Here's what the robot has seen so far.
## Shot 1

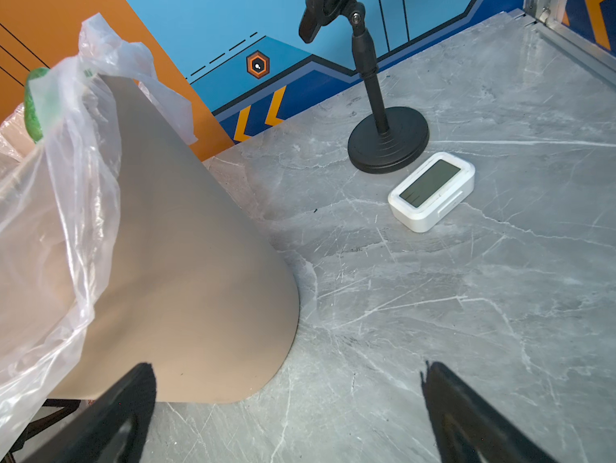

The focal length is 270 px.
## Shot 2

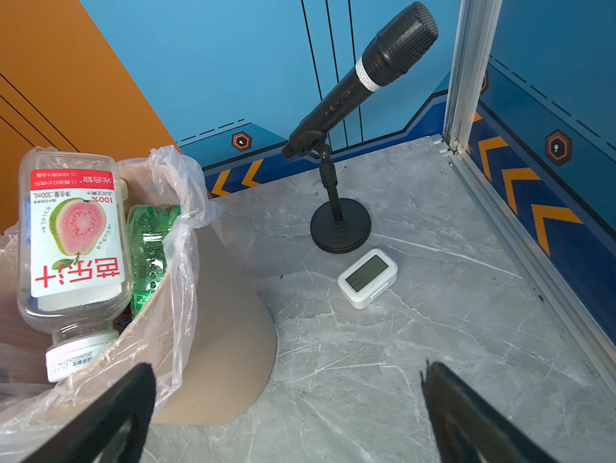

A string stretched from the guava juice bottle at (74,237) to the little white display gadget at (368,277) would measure 36.7 centimeters.
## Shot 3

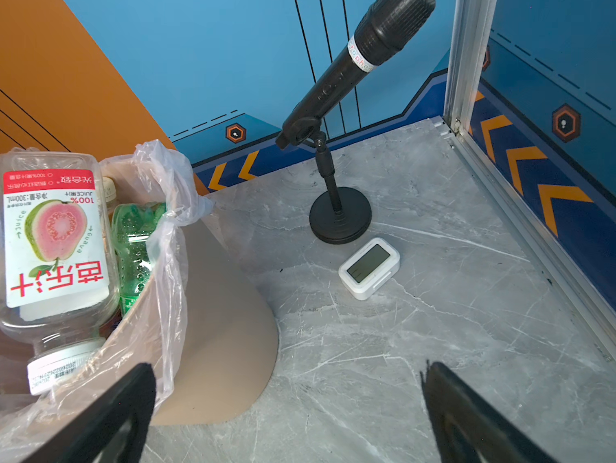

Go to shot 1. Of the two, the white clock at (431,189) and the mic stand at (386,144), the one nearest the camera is the white clock.
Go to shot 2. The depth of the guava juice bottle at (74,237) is 19.8 centimeters.
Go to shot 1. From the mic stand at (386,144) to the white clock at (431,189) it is 10.7 centimeters.
